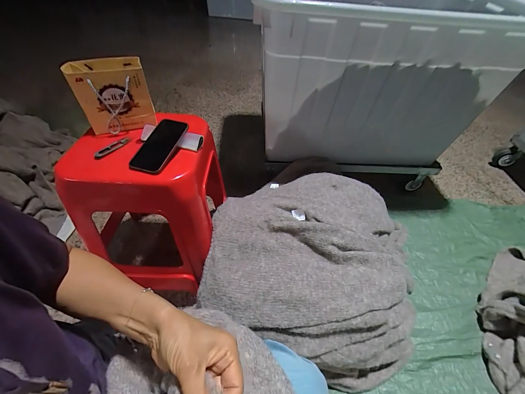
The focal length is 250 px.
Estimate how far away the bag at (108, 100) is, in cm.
61.0
